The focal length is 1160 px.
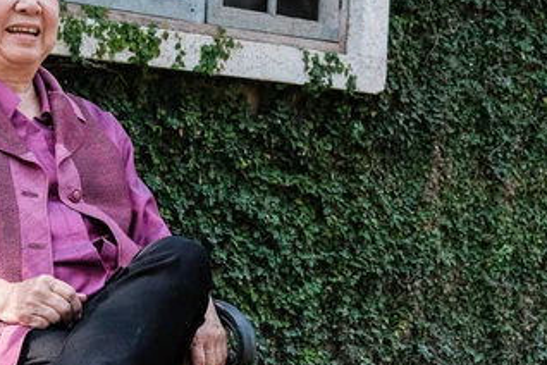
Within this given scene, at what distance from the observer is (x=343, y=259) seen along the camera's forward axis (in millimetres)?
4448

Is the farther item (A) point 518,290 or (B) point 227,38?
(A) point 518,290

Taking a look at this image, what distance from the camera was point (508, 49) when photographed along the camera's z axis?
4.87m

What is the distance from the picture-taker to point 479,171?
191 inches

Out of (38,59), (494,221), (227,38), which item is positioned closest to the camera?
(38,59)

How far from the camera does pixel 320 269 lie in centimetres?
442

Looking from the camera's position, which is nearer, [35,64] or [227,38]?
[35,64]

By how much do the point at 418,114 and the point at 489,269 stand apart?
29.9 inches

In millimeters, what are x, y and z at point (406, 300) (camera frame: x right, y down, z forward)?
(537, 475, 4655)

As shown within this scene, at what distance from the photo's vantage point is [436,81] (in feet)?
15.3

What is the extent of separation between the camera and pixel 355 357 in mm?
4502

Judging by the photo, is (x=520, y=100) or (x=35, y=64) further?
(x=520, y=100)

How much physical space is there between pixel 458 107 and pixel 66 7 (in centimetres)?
175

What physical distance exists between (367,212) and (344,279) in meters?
0.28

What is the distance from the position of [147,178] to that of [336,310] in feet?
3.19

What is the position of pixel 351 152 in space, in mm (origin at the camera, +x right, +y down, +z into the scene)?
(303, -117, 4472)

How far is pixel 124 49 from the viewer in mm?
3855

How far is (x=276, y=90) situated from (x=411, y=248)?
89 centimetres

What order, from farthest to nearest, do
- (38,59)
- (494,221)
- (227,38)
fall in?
1. (494,221)
2. (227,38)
3. (38,59)

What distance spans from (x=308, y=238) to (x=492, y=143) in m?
1.02

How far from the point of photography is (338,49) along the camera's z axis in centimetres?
452

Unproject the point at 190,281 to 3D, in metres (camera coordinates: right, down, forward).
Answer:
(-0.17, 0.20, 2.34)

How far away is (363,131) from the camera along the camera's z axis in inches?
176
